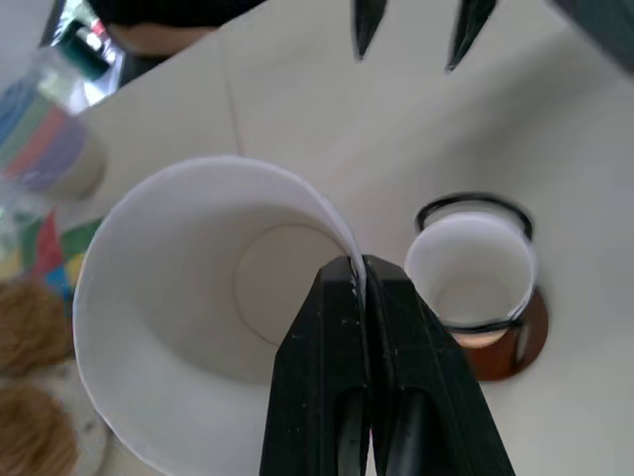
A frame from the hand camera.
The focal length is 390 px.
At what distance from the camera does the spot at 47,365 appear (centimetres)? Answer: It's 29.3 centimetres away.
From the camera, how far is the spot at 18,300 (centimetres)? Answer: Looks like 29.0 centimetres.
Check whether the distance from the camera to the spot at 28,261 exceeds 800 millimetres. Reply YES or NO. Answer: NO
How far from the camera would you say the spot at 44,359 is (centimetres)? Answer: The spot at 44,359 sits about 29.2 centimetres away.
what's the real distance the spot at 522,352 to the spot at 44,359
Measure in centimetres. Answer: Straight line: 35.3 centimetres.
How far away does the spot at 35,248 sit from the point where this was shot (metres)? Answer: It's 0.393 metres away.
